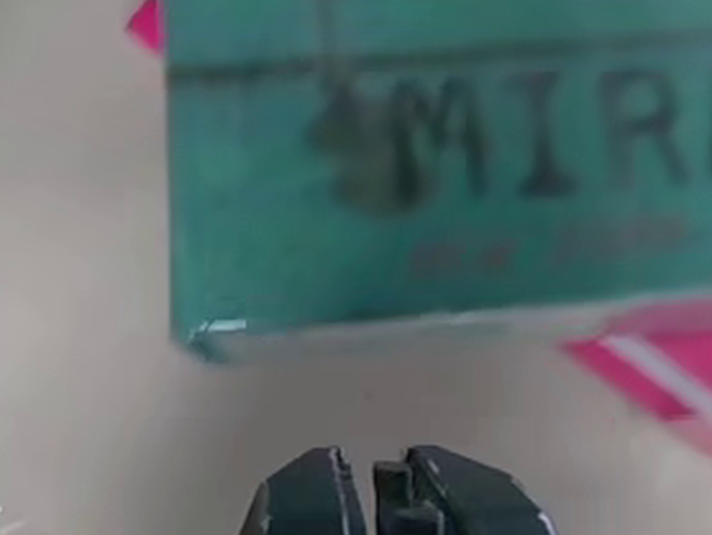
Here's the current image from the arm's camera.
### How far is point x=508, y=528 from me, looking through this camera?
About 74 mm

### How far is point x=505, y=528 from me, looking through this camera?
About 74 mm

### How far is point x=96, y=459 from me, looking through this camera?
About 154 mm

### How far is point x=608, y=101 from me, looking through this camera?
About 100 mm

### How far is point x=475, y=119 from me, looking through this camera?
About 99 mm

